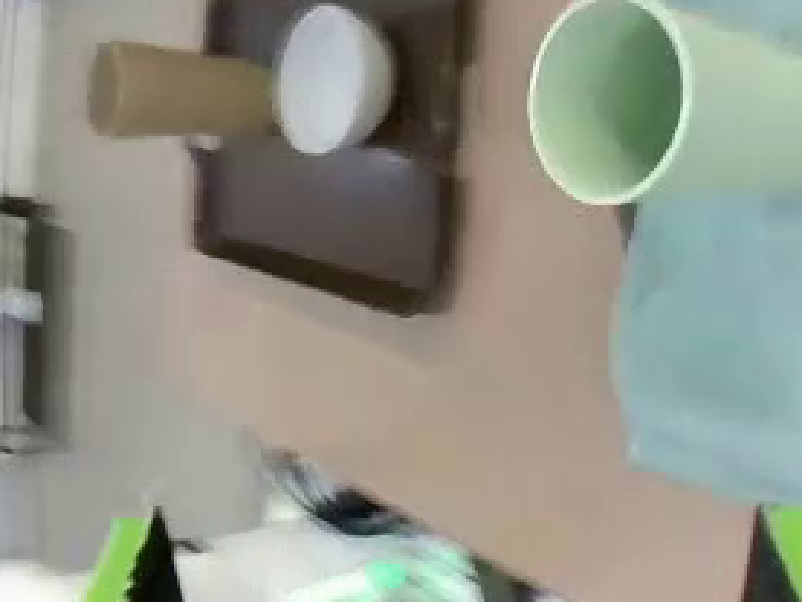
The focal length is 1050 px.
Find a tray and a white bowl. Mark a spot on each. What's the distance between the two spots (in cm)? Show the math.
Tray: at (354, 224), depth ≈ 84.1 cm
White bowl: at (334, 79), depth ≈ 76.8 cm
Difference in the image plane ≈ 10.5 cm
Depth difference = 84.1 - 76.8 = 7.3 cm
Total distance = sqrt(difference in the image plane^2 + depth difference^2) = sqrt(10.5^2 + 7.3^2) = 12.8 cm
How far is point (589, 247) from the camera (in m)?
0.651
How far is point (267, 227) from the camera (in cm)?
94.3
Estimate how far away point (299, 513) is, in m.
1.109
